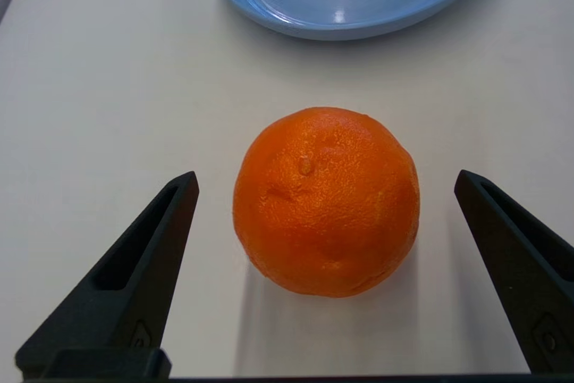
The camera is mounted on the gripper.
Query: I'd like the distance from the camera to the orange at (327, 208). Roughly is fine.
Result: 4 inches.
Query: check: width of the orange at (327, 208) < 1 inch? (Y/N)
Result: N.
